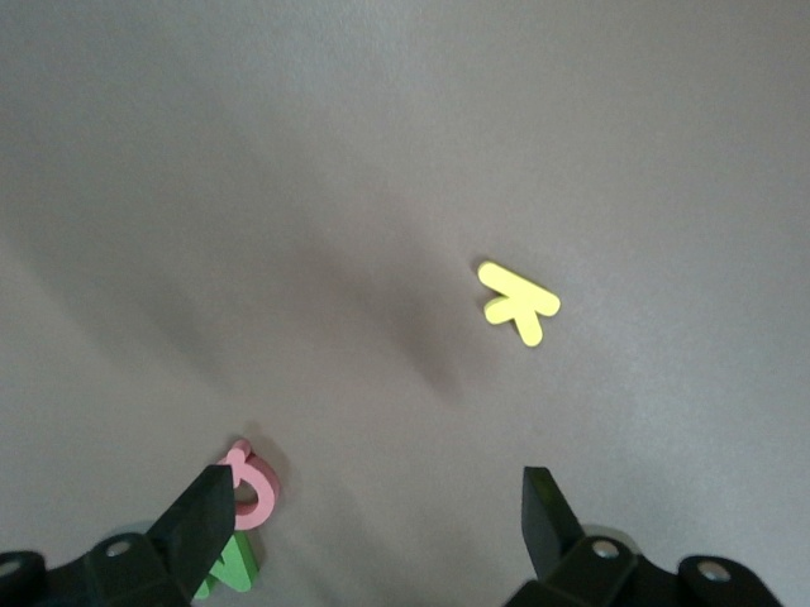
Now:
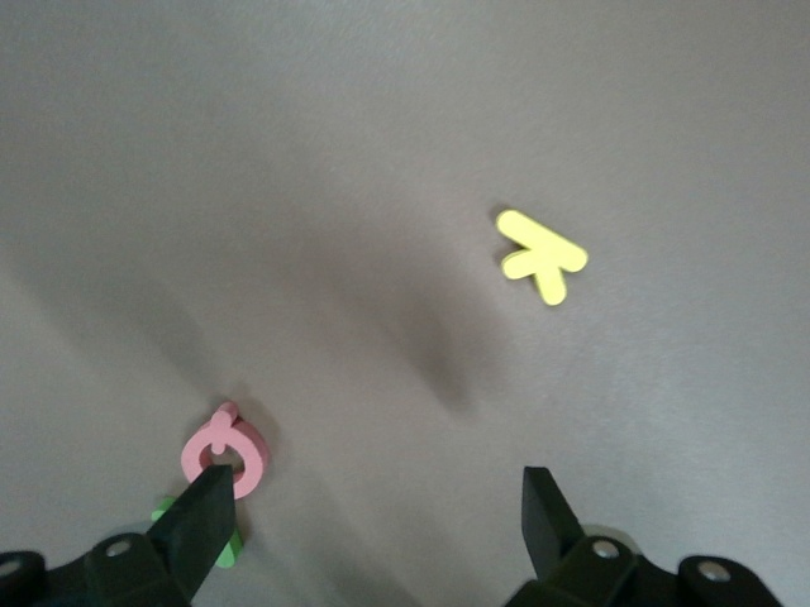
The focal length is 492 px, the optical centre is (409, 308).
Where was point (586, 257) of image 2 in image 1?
[560, 302]
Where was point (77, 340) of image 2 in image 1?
[106, 387]
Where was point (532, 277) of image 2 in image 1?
[511, 322]
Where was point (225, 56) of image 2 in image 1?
[232, 135]
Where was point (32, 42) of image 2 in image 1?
[66, 131]
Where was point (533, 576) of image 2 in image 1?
on the gripper
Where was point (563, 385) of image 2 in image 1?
[546, 416]
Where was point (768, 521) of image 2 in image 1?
[745, 538]
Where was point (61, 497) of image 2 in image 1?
[93, 529]
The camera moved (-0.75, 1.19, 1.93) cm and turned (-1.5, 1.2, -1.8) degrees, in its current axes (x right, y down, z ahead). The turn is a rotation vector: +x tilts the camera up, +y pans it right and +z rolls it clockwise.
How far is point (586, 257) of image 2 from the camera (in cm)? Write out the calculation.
In image 1: (560, 302)
Lens distortion: small
Corrected for the turn = (560, 302) rotated by (1.5, -1.2, 1.8) degrees = (549, 294)
Parallax in x = 549 - 586 = -37 px
Pixels from centre = 549 - 409 = 140 px
Depth = (focal length * move right - pixels from centre * move ahead) / parallax = (492 * (-0.75) - 140 * 1.93) / (-37) = (-369 - 270.2) / (-37) = -639.2 / (-37) = 17.3 cm
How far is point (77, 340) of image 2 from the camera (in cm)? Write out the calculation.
In image 1: (106, 387)
Lens distortion: small
Corrected for the turn = (106, 387) rotated by (1.5, -1.2, 1.8) degrees = (91, 365)
Parallax in y = 365 - 340 = 25 px
Pixels from centre = 365 - 308 = 57 px
Depth = (focal length * move down - pixels from centre * move ahead) / parallax = (492 * 1.19 - 57 * 1.93) / 25 = (585.48 - 110.01) / 25 = 475.47 / 25 = 19.0 cm
